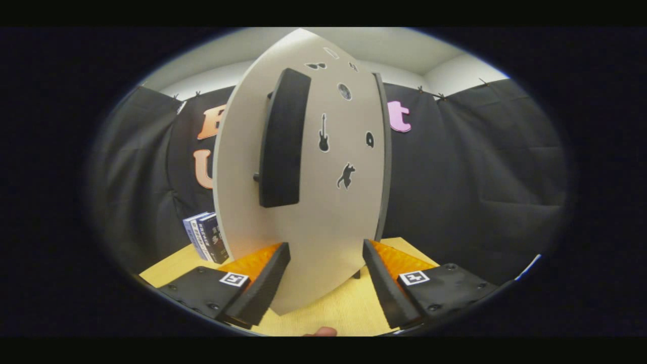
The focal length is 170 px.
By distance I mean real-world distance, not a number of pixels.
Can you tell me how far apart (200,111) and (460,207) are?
193.0cm

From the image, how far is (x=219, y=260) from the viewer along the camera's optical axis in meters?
0.464

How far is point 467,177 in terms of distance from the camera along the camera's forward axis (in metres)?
0.756

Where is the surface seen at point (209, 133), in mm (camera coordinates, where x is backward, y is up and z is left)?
(-824, 413, 770)

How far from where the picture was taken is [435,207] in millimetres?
922

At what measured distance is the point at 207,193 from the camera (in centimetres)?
87.1

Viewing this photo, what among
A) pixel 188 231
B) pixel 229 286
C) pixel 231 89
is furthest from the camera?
pixel 231 89

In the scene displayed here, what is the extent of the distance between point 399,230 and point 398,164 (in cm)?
47.0

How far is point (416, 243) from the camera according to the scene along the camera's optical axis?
94.7cm

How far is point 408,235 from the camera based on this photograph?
3.095 feet

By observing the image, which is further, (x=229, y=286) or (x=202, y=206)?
(x=202, y=206)

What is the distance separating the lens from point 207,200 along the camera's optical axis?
876 mm

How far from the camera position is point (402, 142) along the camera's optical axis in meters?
0.890

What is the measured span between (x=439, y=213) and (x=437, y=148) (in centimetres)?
49.8

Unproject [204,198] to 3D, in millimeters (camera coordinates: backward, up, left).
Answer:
(-873, -74, 799)

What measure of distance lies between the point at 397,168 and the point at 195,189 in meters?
1.311

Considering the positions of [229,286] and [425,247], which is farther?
[425,247]

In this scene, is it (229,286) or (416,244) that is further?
(416,244)

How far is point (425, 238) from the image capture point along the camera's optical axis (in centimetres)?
93.9

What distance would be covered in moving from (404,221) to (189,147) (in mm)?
1546

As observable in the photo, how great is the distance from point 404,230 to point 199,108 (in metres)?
1.729

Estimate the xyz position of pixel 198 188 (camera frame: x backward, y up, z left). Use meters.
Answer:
(-0.863, -0.001, 0.850)

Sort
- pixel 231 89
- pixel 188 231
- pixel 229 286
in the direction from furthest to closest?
1. pixel 231 89
2. pixel 188 231
3. pixel 229 286
